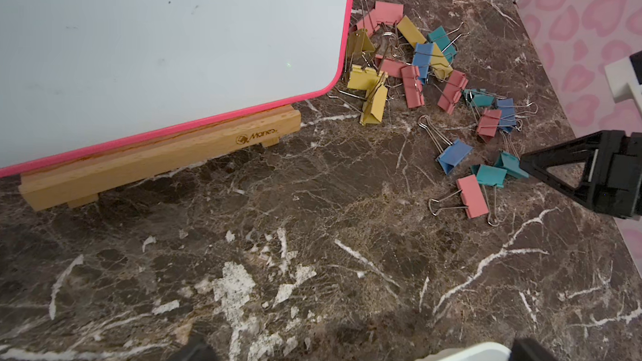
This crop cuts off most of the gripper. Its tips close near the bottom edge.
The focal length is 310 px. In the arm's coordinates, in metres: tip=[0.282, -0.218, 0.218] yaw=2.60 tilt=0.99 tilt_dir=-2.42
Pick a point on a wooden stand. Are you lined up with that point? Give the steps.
Wooden stand: pixel (72, 182)
Where the gripper would land, going straight down: (261, 346)
Offset right in the image ~ -0.139 m
Offset up in the image ~ 0.089 m
Image right, in the arm's axes = (cos(yaw), sin(yaw)) = (cos(2.60), sin(2.60)) = (-0.857, 0.516)
Image up, in the arm's axes = (-sin(yaw), cos(yaw)) = (-0.516, -0.857)
Move = offset right * image right + offset up * image up = -0.139 * (-0.857, 0.516) + 0.089 * (-0.516, -0.857) = (0.073, -0.148) m
New position = tip + move = (0.282, -0.218) + (0.073, -0.148) = (0.355, -0.366) m
Length of the move = sqrt(0.073**2 + (-0.148)**2) = 0.165 m
Lined up (within 0.02 m)? 0.165 >= 0.02, so no
